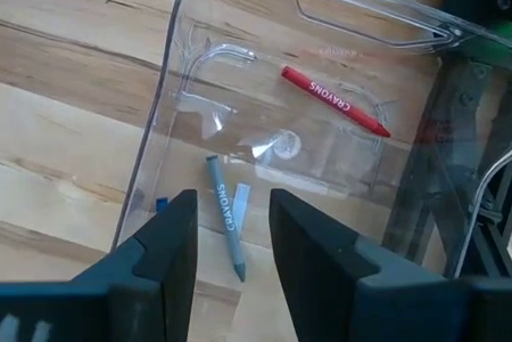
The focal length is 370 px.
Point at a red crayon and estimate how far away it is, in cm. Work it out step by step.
Position in the image: (299, 79)
Edge pixels: (283, 70), (389, 135)
Size in pixels = sqrt((389 - 283)^2 + (135 - 70)^2) = 124 px
True size: about 8.8 cm
Depth = focal length * true size / size in pixels = 370 * 8.8 / 124 = 26.3 cm
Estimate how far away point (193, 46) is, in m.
0.255
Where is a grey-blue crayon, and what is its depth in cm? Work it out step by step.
Position in the image: (213, 163)
Edge pixels: (212, 157), (244, 280)
Size in pixels = sqrt((244 - 212)^2 + (280 - 157)^2) = 127 px
True size: about 9.0 cm
Depth = focal length * true size / size in pixels = 370 * 9.0 / 127 = 26.2 cm
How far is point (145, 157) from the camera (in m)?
0.255
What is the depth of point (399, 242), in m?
0.261
